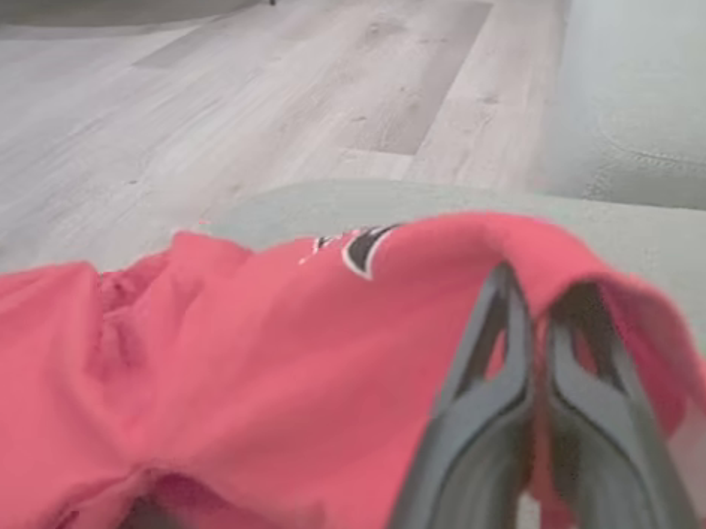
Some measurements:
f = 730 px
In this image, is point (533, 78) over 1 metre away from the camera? Yes
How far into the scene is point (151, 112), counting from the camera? 158.8 centimetres
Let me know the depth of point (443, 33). 207.0 centimetres
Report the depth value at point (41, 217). 124.7 centimetres
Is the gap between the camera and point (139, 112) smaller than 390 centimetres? Yes
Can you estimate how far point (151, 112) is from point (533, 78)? 86.1 centimetres
